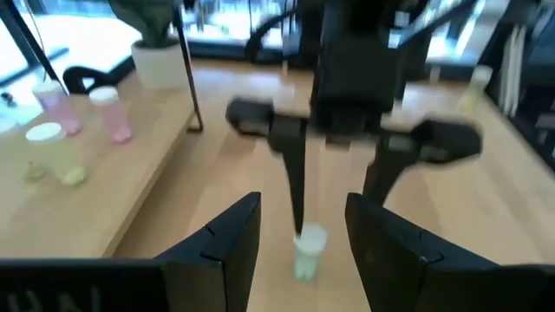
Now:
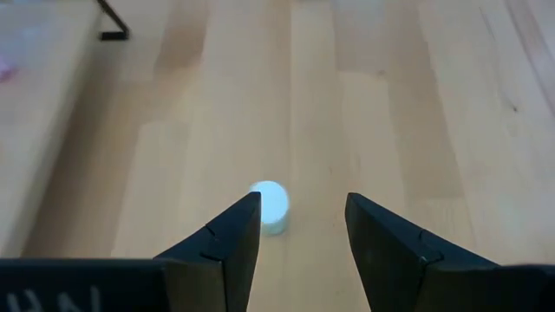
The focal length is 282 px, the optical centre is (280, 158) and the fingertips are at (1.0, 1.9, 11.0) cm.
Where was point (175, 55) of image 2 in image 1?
[235, 146]
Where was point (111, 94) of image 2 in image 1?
[184, 165]
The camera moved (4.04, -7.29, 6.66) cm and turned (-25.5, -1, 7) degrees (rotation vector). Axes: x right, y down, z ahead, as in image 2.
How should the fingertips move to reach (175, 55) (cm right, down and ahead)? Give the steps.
Match in image 1: (235, 146)
Lens distortion: small
With the camera's turn undone = (235, 146) rotated by (25.5, 1, -7) degrees = (225, 16)
Shift in x = 225 - 175 = 50 px
Pixels from centre = 225 - 280 = -55 px
Depth = (focal length * move right - pixels from centre * move ahead) / shift = (282 * 4.04 - (-55) * 6.66) / 50 = (1139.28 - (-366.3)) / 50 = 1505.58 / 50 = 30.1 cm
Right of the camera ≈ -11.3 cm
Down from the camera ≈ -11.2 cm
From the fingertips = (right, down, depth) - fingertips = (-11.3, -11.2, 30.1) - (1.0, 1.9, 11.0) = (-12.3, -13.1, 19.1) cm
Would closing now pinch that exact spot? no
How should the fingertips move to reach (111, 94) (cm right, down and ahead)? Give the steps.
Match in image 1: (184, 165)
Lens distortion: small
With the camera's turn undone = (184, 165) rotated by (25.5, 1, -7) degrees = (175, 46)
Shift in x = 175 - 111 = 64 px
Pixels from centre = 175 - 280 = -105 px
Depth = (focal length * move right - pixels from centre * move ahead) / shift = (282 * 4.04 - (-105) * 6.66) / 64 = (1139.28 - (-699.3)) / 64 = 1838.58 / 64 = 28.7 cm
Right of the camera ≈ -17.3 cm
Down from the camera ≈ -6.7 cm
From the fingertips = (right, down, depth) - fingertips = (-17.3, -6.7, 28.7) - (1.0, 1.9, 11.0) = (-18.3, -8.6, 17.7) cm
Would closing now pinch that exact spot? no
